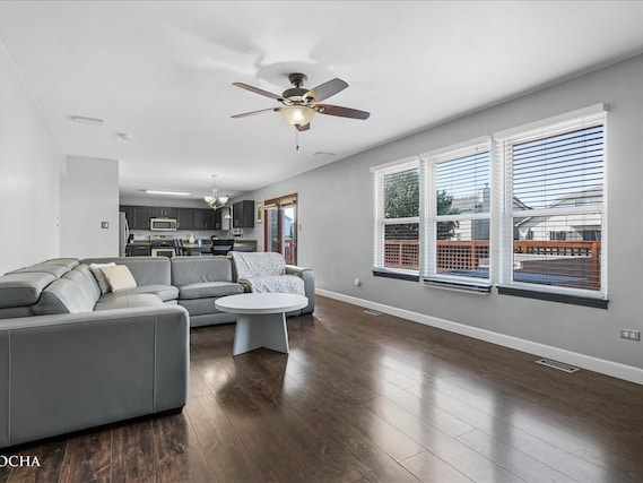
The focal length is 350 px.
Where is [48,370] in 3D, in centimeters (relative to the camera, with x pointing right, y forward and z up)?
(-140, 182, -66)

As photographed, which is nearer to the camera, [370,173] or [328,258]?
[370,173]

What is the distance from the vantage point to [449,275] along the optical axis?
4.21 meters

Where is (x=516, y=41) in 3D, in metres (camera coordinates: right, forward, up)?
(1.36, 2.45, 1.39)

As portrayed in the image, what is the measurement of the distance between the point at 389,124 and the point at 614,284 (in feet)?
9.00

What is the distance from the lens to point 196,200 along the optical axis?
11.6m

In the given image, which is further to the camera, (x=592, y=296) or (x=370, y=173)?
(x=370, y=173)

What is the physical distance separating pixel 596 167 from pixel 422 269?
2084 mm

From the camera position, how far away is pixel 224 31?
235cm

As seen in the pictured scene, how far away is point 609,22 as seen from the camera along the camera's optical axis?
2239mm

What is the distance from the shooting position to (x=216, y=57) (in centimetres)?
268

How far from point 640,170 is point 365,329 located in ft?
9.46

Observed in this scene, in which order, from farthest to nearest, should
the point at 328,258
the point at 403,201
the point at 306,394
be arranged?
the point at 328,258, the point at 403,201, the point at 306,394

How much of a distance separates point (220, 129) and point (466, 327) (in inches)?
147

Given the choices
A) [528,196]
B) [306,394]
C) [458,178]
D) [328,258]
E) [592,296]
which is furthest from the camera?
[328,258]

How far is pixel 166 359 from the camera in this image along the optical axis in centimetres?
211

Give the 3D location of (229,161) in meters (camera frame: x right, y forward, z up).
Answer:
(-1.62, 6.25, 1.42)

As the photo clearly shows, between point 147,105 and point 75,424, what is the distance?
3000mm

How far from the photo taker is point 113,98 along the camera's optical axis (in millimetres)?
3484

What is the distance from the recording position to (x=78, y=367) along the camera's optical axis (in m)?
1.89

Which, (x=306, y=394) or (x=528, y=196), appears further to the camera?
(x=528, y=196)

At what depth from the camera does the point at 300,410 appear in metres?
2.21

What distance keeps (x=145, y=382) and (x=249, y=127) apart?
10.5ft
